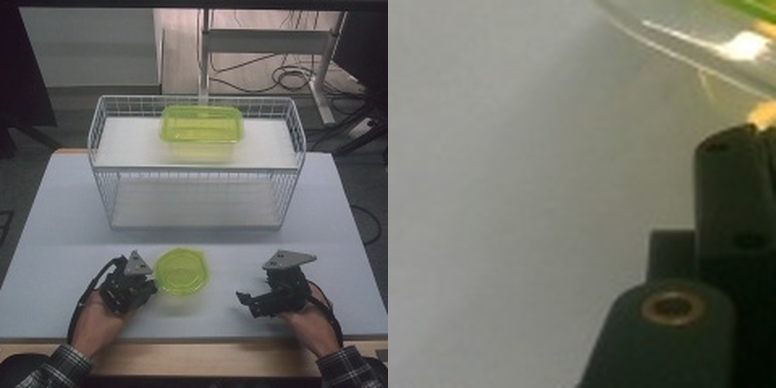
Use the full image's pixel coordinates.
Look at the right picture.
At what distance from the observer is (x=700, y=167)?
0.104 meters

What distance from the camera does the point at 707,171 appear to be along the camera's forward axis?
0.337ft

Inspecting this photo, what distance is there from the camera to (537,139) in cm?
13.4

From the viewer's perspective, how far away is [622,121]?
5.27 inches

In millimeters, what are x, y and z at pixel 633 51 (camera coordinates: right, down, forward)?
(10, -25, 137)

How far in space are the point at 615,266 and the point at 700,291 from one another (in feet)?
0.149

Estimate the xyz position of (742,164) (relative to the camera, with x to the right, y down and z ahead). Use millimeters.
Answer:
(22, -4, 104)

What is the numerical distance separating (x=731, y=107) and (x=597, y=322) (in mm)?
40

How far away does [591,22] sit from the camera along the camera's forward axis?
0.467 ft

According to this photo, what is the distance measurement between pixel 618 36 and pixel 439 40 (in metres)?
0.032

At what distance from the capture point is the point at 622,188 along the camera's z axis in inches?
5.08

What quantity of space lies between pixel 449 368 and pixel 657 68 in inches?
2.34

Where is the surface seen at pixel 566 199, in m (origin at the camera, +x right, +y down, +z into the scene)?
(-0.002, 0.001, 0.129)

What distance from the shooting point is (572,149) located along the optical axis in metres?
0.133

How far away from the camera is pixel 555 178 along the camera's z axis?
0.430 ft

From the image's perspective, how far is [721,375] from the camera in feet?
0.219
